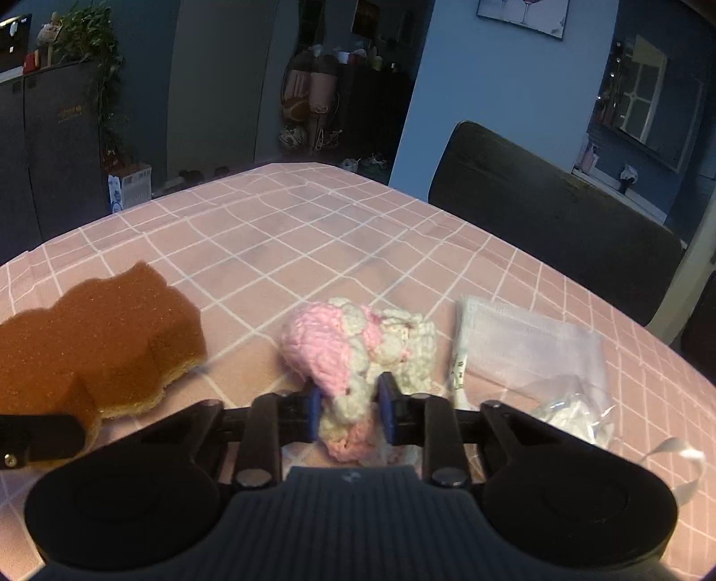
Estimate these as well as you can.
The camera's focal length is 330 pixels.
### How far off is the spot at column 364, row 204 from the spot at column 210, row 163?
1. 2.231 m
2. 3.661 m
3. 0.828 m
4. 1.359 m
1

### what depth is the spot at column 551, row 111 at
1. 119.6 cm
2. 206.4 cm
1

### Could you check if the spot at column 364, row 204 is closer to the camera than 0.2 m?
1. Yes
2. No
2

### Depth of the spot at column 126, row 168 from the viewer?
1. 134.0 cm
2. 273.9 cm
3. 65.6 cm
1

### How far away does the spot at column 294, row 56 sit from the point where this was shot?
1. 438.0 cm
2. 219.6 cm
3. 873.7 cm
2

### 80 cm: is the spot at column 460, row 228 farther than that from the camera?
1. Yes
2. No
2

